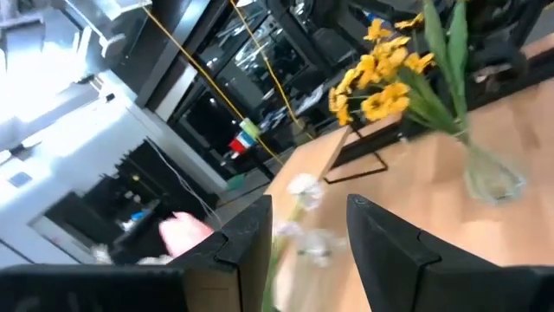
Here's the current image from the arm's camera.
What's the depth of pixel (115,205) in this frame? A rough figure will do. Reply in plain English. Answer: 311cm or so.
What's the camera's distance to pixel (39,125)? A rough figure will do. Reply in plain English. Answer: Maybe 341cm.
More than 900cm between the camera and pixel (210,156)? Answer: No
